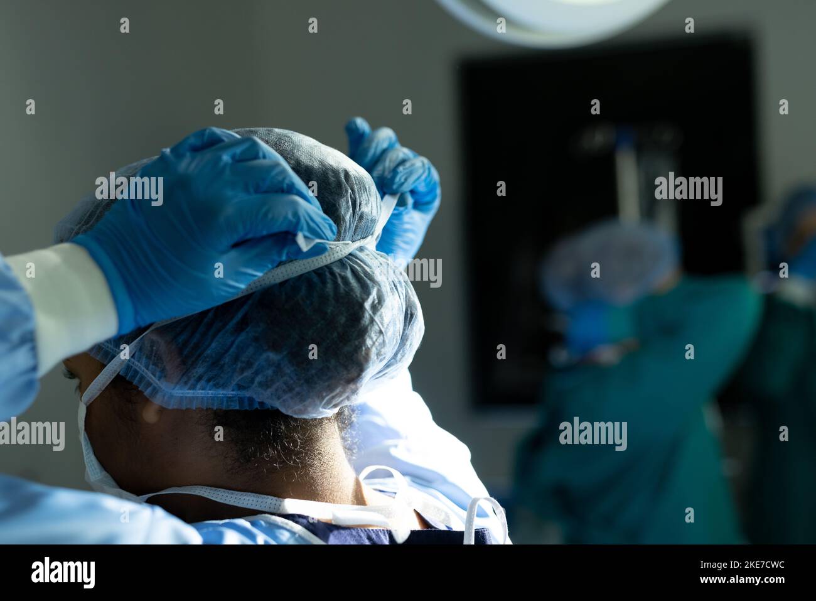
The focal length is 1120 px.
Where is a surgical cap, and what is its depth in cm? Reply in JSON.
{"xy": [283, 318], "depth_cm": 83.6}
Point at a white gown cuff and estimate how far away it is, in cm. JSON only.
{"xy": [65, 301], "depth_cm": 70.8}
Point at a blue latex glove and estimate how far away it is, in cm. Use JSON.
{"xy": [204, 228], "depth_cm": 73.8}
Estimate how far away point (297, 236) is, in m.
0.757
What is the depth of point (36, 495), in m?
0.720
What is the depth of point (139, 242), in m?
0.745
